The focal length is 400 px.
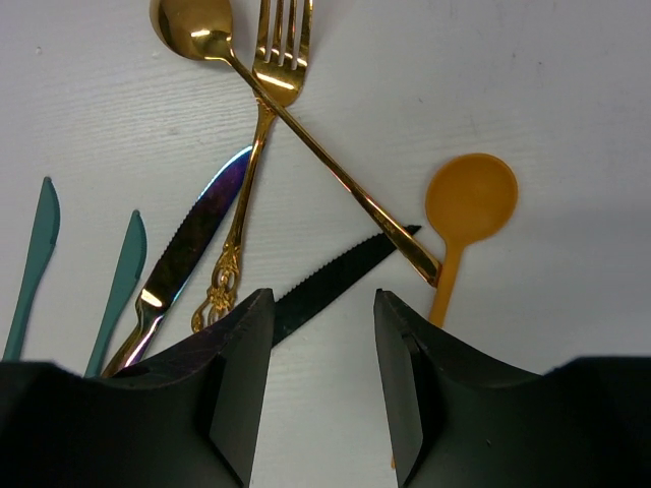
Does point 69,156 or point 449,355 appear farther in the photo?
point 69,156

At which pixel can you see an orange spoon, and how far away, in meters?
(469, 198), 0.190 meters

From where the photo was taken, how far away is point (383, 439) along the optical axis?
22.4 cm

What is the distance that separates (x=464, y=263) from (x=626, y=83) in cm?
10.8

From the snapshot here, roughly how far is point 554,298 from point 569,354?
0.03 metres

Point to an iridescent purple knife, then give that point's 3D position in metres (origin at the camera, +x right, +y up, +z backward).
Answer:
(193, 238), at (-0.069, 0.002, -0.216)

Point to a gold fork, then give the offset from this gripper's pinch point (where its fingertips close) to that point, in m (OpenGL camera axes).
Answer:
(270, 81), offset (-0.026, 0.100, -0.048)

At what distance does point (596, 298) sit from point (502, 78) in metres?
0.12

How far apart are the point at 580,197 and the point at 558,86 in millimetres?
53

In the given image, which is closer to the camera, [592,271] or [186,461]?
[186,461]

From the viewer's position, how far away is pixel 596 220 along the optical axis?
0.19 m

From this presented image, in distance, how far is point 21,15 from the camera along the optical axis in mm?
208

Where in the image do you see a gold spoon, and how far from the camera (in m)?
(193, 24), 0.194 m

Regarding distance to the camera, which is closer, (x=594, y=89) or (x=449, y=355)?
(x=449, y=355)

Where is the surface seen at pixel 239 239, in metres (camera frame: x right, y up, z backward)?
(-0.044, 0.001, -0.213)

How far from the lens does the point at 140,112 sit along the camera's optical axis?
0.685 ft

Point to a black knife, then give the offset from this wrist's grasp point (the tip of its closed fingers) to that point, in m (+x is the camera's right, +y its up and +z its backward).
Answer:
(337, 281), offset (0.008, 0.000, -0.061)

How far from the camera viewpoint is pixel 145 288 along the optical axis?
224 mm

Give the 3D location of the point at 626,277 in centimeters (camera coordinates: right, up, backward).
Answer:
(14.9, -1.7, -19.3)

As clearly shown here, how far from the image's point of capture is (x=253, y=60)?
0.20 meters

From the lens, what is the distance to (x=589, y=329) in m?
0.20

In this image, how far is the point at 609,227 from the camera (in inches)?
7.51
